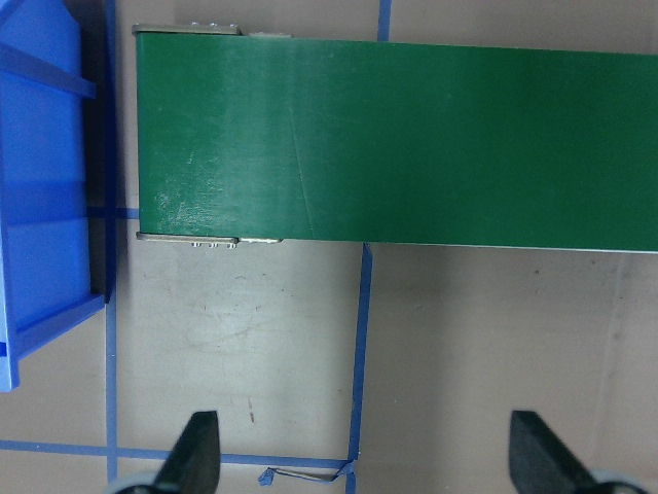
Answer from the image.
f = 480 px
Q: What's the as-the-crow-flies distance from the spot at pixel [210, 288] to the spot at pixel [170, 237] in mm? Just the number.
A: 83
Q: Order the spot at pixel [170, 237] and the spot at pixel [565, 273] by distance to the camera: which is closest?
A: spot at pixel [170, 237]
Q: Which is further into the scene, the spot at pixel [210, 288] or the spot at pixel [46, 284]?
A: spot at pixel [210, 288]
